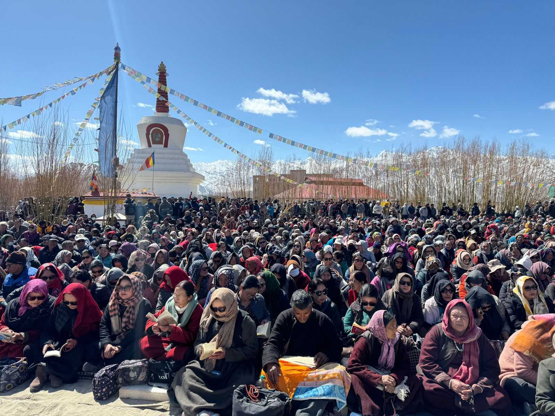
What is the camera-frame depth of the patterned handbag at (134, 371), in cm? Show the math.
Edge pixels: (116, 372), (149, 372)
True span across the view: about 33.6 cm
Span in pixels = 149 - 116 = 33 px
Focal length: about 350 px
Distance from the camera = focal length * true span / span in pixels = 350 * 33.6 / 33 = 356.4 cm
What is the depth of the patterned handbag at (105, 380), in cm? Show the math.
Edge pixels: (105, 365), (105, 400)
True span across the view: about 34.1 cm
Span in pixels = 400 - 365 = 35 px
Distance from the camera = focal length * true span / span in pixels = 350 * 34.1 / 35 = 341.0 cm
